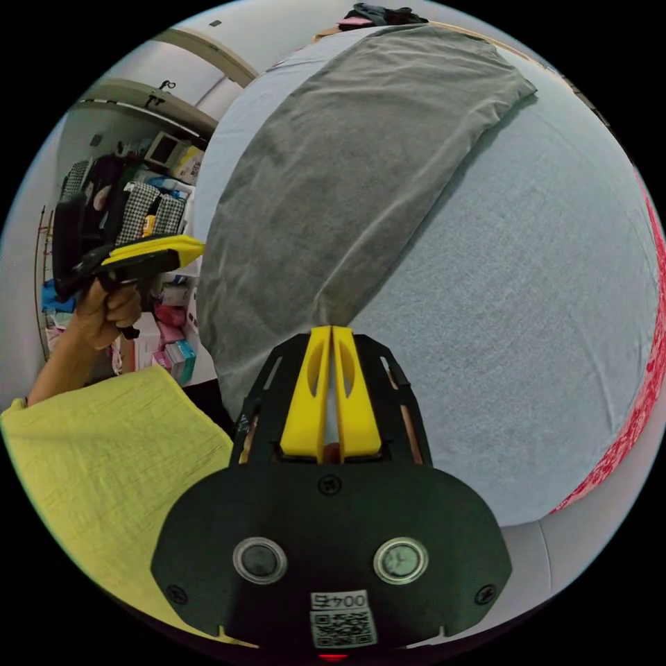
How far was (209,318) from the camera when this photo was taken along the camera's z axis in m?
0.352

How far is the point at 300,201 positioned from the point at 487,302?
0.304 meters

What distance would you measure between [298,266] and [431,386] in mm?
250

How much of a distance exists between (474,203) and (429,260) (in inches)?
4.42

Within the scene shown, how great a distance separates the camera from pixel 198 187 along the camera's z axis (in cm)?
35.5

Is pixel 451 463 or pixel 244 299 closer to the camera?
pixel 451 463

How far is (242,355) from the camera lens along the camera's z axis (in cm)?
32.8

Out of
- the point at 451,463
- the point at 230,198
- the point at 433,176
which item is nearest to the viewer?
the point at 433,176

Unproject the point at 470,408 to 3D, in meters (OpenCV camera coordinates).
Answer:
(0.185, 0.099, 0.212)

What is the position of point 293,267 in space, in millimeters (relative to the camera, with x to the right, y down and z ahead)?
(-62, -102, 272)

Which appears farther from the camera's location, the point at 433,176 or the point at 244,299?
the point at 244,299

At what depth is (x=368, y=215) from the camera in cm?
22.7

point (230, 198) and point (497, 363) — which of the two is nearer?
point (497, 363)

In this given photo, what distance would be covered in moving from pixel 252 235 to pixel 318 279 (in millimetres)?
152

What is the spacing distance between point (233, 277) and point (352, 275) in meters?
0.227

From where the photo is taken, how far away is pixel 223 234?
29.6 centimetres

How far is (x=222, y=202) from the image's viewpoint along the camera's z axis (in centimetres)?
28.3

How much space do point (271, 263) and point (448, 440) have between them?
38.1cm

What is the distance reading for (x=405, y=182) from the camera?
0.650 feet

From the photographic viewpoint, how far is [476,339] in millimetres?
203

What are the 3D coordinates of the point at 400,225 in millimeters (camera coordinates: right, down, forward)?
(75, -125, 189)

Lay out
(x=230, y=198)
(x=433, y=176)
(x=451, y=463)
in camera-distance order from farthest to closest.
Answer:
(x=230, y=198), (x=451, y=463), (x=433, y=176)

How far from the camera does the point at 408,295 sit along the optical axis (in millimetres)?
229
